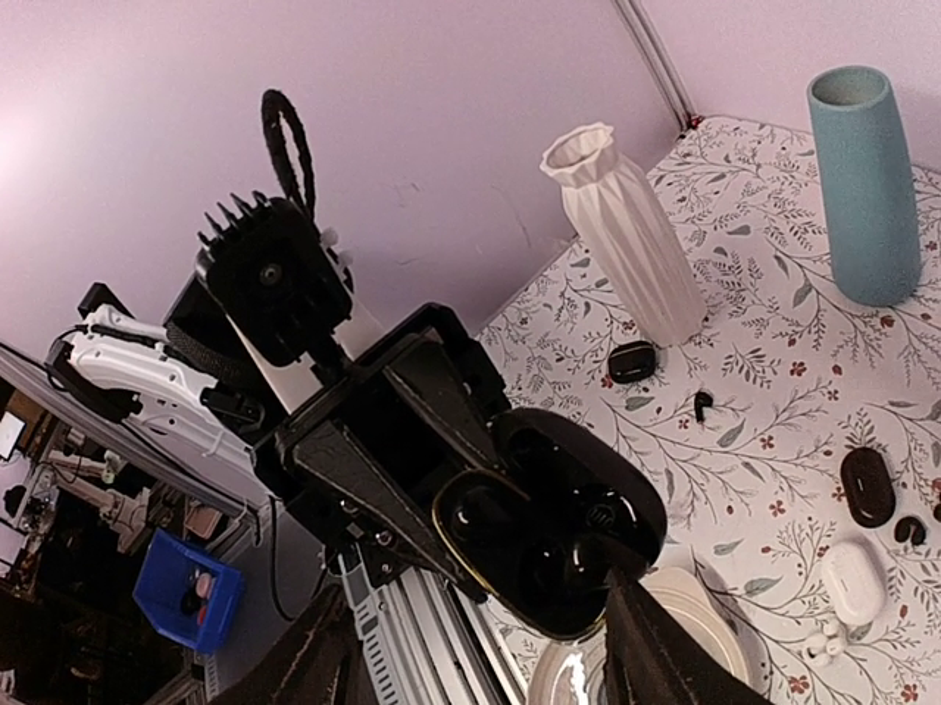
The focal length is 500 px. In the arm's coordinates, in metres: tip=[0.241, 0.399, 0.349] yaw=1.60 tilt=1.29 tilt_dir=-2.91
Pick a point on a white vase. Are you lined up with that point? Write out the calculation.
White vase: pixel (609, 199)
Going straight down, the gripper lands at: (516, 618)
Error right in the picture ~ 0.045 m
Error up in the picture ~ 0.331 m
Picture right, in the arm's axes = (cos(yaw), sin(yaw)) = (cos(1.60), sin(1.60)) = (-0.029, 1.000)
Picture up, in the arm's axes = (-sin(yaw), cos(yaw)) = (-1.000, -0.029)
Move = error right * picture right + error up * picture up = 0.045 * (-0.029, 1.000) + 0.331 * (-1.000, -0.029) = (-0.332, 0.035) m
New position = tip + move = (0.241, 0.399) + (-0.332, 0.035) = (-0.091, 0.434) m
Distance to move = sqrt((-0.332)**2 + 0.035**2) = 0.334 m
Lined up (within 0.02 m)? 0.334 >= 0.02, so no
